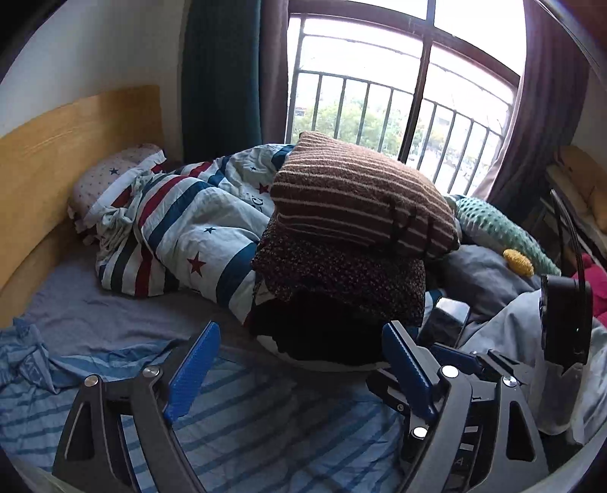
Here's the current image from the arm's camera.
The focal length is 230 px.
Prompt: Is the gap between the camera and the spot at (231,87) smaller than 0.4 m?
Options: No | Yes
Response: No

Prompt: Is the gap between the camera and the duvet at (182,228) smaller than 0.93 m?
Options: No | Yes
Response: Yes

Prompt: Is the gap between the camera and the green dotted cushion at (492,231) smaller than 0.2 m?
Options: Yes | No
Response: No

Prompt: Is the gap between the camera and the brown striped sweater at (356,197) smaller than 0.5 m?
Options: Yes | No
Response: Yes

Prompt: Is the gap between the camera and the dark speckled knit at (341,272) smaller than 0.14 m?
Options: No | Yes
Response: No

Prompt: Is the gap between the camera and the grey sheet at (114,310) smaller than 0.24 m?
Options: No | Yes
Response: No

